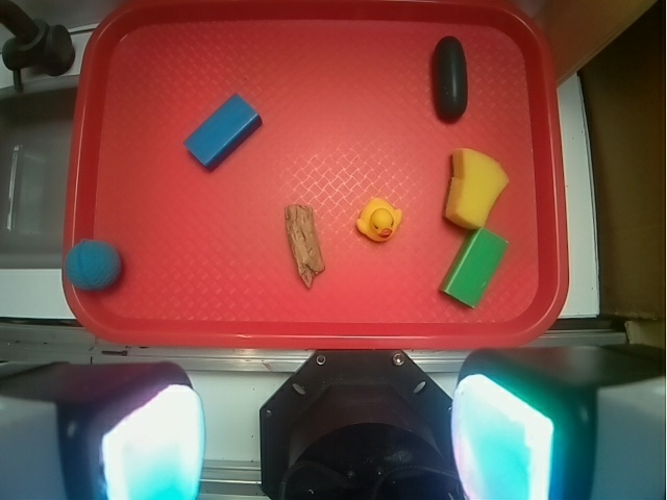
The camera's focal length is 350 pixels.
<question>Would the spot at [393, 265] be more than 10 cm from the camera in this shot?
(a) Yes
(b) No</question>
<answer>(a)</answer>
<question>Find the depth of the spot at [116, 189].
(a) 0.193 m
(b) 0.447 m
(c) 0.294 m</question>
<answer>(c)</answer>
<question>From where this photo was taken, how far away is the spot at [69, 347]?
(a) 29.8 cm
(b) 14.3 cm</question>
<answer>(a)</answer>
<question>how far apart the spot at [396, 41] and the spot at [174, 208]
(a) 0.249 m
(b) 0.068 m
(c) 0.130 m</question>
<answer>(a)</answer>
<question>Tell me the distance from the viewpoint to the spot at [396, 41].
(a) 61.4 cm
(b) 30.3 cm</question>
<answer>(b)</answer>
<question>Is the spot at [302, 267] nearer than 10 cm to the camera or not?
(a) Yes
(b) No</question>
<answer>(b)</answer>
